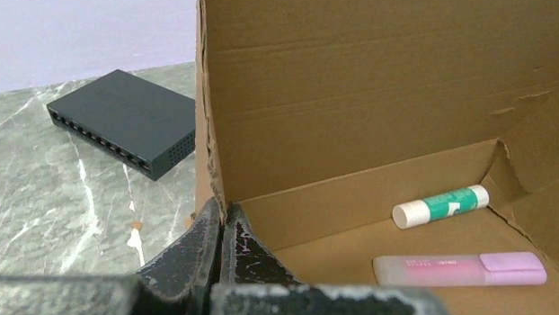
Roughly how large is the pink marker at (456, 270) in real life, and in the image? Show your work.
Actual span ≈ 11.6 cm
Endpoints: (375, 272), (544, 268)
Apparent span = √((544 − 375)² + (272 − 268)²) = 169 px
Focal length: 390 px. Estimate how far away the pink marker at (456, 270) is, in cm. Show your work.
Distance from the camera = focal length × actual span / apparent span = 390 × 11.6 / 169 = 26.8 cm
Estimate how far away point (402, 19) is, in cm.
15.8
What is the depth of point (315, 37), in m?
0.152
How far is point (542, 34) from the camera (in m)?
0.197
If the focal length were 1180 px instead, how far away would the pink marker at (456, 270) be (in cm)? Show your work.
Distance from the camera = focal length × actual span / apparent span = 1180 × 11.6 / 169 = 81.0 cm
